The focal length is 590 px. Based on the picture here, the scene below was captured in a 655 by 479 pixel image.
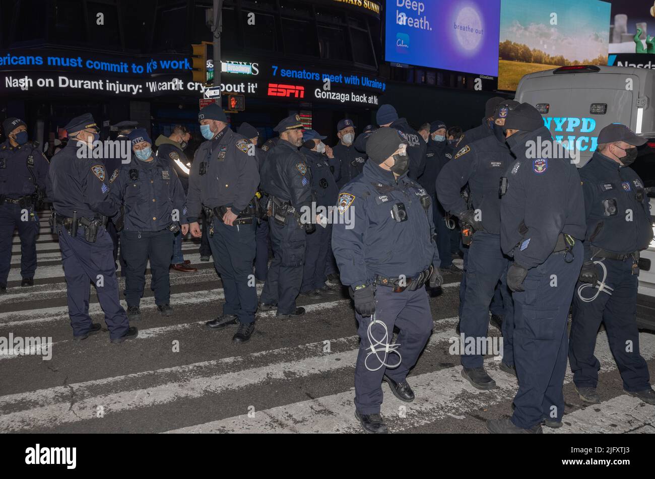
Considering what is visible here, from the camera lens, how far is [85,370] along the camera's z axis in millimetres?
5598

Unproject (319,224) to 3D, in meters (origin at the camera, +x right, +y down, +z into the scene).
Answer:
(-0.12, -0.21, 8.28)

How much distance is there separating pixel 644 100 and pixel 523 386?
5.30 meters

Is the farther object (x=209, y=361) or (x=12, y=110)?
(x=12, y=110)

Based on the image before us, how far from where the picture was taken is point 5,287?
855cm

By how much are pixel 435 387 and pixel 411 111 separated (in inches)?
948

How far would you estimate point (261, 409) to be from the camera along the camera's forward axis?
4738 millimetres

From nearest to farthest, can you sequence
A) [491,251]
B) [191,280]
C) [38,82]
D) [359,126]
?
[491,251], [191,280], [38,82], [359,126]

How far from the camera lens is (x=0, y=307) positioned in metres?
7.73

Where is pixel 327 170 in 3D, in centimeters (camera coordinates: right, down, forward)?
(0, -100, 861)

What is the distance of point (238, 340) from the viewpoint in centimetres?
645

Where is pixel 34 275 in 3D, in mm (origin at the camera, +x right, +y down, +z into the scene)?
(-4694, 573, 9422)

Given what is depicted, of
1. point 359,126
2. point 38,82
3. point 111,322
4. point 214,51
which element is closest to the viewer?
point 111,322

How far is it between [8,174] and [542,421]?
7842 mm

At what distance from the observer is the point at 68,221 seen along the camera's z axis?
624cm

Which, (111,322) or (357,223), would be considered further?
(111,322)

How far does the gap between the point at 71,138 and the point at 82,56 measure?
1505 centimetres

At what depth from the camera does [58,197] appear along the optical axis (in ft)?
20.7

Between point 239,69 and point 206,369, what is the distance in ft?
54.0

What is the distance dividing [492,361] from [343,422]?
2.05m

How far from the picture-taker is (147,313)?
7512 mm

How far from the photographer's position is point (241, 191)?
21.4 ft
